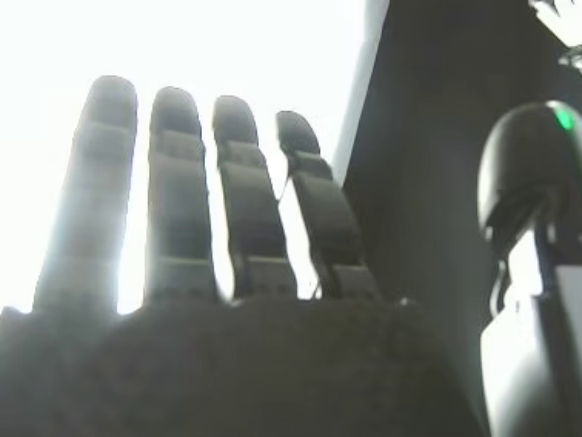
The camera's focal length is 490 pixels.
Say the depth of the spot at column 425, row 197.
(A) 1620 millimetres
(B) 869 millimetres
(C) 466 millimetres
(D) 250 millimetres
B
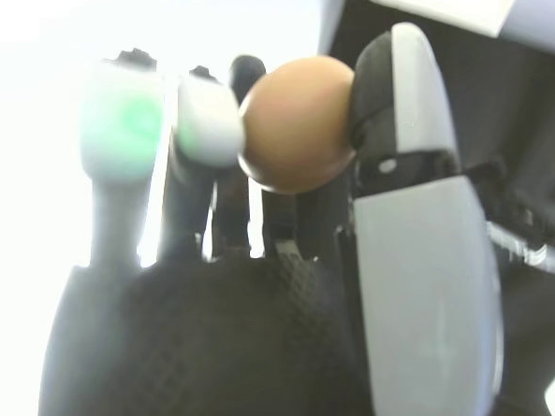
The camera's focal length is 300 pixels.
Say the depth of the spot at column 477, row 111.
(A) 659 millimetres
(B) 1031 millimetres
A
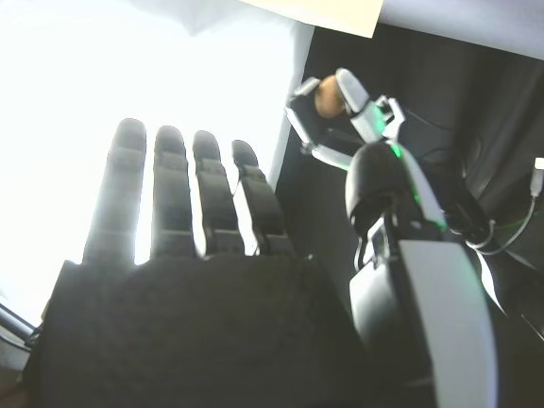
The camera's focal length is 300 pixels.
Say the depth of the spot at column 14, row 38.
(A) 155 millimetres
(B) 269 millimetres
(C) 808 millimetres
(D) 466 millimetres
D
